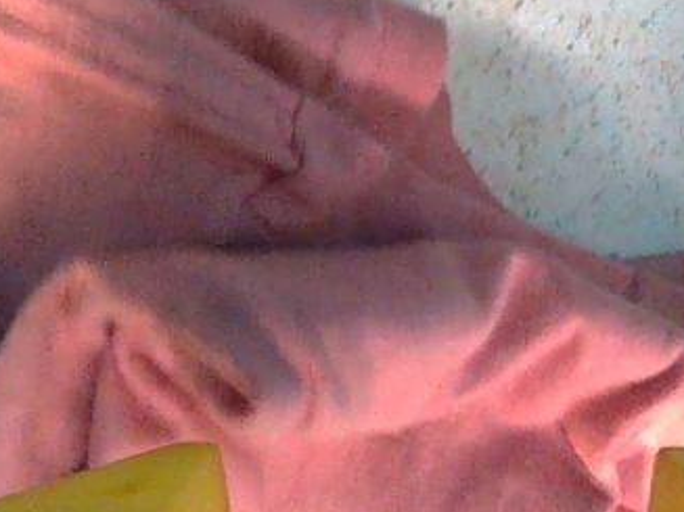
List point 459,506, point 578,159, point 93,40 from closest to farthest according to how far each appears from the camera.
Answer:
1. point 93,40
2. point 459,506
3. point 578,159

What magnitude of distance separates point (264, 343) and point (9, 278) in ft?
0.145

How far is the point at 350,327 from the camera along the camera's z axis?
0.134m

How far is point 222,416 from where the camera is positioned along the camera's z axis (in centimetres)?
12.6

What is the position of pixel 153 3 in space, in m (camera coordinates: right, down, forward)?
(-0.029, -0.040, 0.128)

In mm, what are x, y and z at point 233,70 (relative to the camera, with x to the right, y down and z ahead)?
(-18, -31, 136)

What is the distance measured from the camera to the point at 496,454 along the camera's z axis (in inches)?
6.58

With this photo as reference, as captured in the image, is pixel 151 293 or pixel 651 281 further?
pixel 651 281

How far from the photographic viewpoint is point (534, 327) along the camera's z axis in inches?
5.83

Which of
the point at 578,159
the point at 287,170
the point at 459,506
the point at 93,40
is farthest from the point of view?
the point at 578,159

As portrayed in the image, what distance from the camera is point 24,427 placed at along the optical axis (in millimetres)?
128

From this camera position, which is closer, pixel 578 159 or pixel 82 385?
pixel 82 385

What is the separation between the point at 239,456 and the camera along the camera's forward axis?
0.459ft

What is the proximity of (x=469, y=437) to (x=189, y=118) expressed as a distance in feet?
0.273

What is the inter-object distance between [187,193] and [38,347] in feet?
0.114

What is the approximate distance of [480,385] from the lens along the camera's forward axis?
150 millimetres

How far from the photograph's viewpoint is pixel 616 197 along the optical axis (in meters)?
0.250

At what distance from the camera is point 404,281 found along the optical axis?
5.61 inches

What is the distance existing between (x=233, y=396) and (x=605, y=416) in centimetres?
7.7

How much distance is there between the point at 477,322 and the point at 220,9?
2.80 inches

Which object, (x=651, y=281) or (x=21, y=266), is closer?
(x=21, y=266)

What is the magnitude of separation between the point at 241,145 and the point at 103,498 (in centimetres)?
7.4

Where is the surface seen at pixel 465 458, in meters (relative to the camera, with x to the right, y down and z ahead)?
(0.025, 0.041, 0.167)
